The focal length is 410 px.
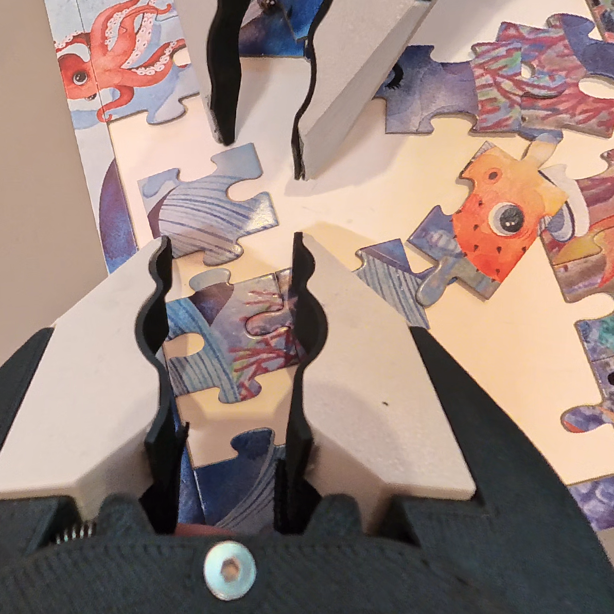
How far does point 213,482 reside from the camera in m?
0.15

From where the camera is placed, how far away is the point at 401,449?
0.237ft

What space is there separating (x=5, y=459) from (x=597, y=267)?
184mm

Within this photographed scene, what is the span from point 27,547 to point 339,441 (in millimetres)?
47

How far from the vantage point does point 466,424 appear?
78 millimetres

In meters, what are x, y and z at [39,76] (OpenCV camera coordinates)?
(-0.110, -0.095, 0.147)

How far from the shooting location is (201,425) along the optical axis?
0.484ft

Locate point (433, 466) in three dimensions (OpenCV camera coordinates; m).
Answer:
(0.018, 0.024, 0.071)

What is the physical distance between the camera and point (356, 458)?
0.07 meters

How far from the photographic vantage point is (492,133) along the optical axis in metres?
0.17

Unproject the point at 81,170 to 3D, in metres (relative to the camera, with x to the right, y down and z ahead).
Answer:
(-0.090, -0.054, 0.147)

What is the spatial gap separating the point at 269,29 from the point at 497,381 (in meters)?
0.16

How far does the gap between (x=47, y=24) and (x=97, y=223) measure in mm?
89

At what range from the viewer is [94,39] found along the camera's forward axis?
150mm

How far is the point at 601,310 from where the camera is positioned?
164 millimetres

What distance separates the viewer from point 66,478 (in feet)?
0.19
